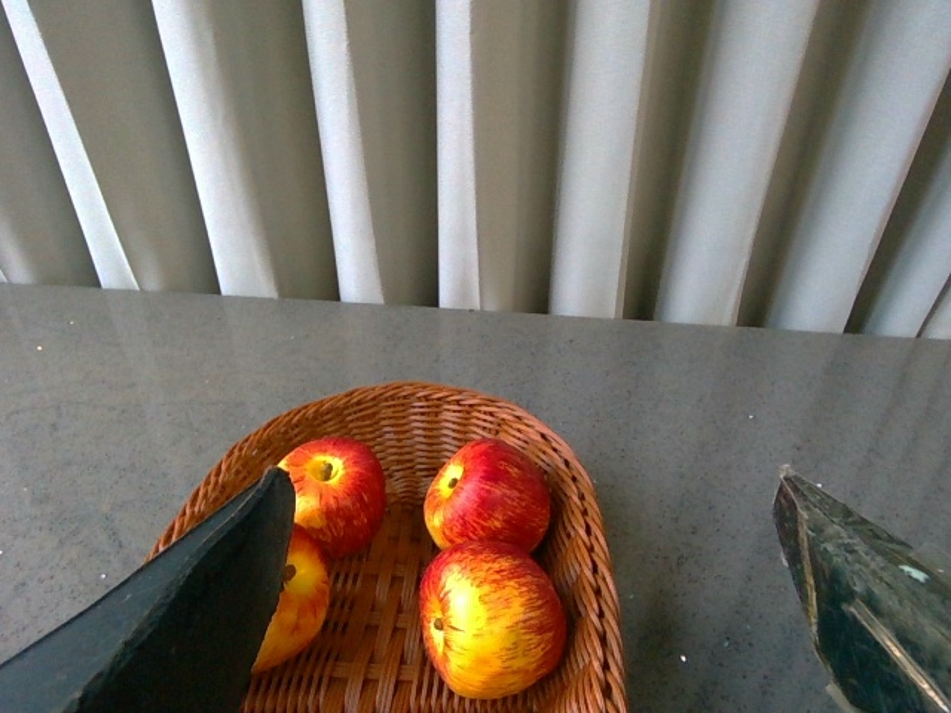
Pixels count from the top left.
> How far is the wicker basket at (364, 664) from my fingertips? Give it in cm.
25.9
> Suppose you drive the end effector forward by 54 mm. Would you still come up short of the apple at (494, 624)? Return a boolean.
true
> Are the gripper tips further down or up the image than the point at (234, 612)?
up
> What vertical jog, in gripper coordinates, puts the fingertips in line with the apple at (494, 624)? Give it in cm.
down 16.3
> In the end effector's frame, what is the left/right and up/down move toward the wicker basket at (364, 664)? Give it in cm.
left 6.6 and down 22.4
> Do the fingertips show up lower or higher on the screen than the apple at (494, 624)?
higher
